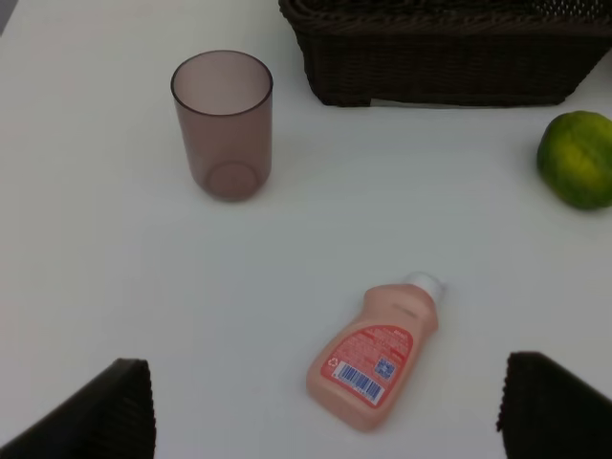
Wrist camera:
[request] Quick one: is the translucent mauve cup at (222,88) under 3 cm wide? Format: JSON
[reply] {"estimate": false}
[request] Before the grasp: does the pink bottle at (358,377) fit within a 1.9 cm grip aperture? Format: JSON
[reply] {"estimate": false}
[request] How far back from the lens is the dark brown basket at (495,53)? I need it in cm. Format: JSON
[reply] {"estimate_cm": 47.3}
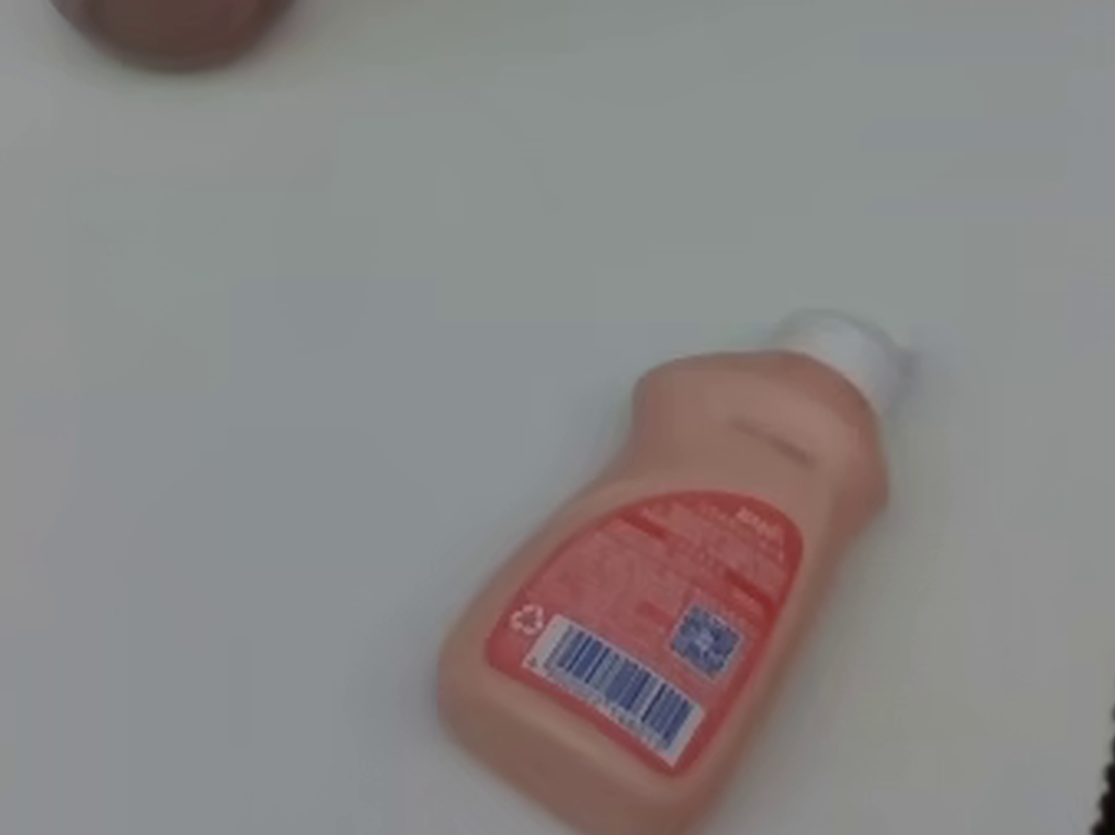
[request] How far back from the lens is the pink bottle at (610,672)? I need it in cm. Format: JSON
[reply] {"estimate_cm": 35.5}
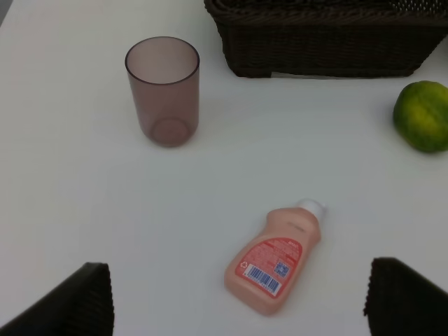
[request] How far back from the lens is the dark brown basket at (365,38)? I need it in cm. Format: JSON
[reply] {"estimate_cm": 47.3}
